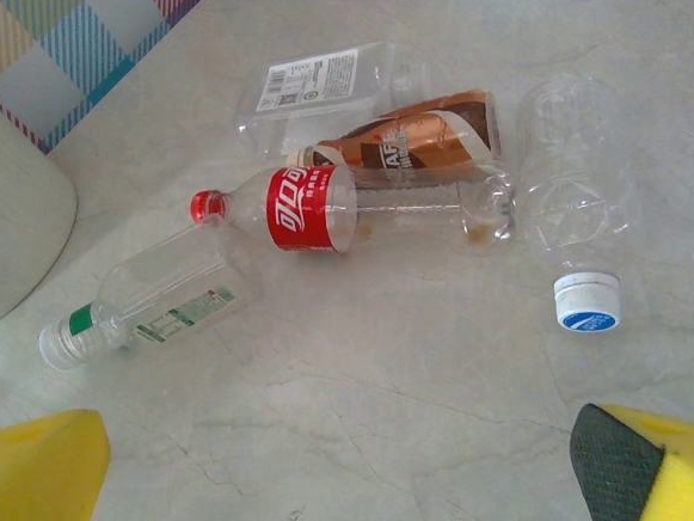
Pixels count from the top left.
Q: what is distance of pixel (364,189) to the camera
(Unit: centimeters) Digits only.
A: 31.7
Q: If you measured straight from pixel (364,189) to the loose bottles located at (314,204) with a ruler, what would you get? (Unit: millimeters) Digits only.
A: 36
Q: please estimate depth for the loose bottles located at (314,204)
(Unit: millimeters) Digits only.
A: 312
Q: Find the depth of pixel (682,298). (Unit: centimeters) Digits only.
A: 27.1
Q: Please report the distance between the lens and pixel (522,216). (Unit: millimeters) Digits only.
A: 279
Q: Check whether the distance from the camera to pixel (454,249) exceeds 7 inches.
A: Yes.
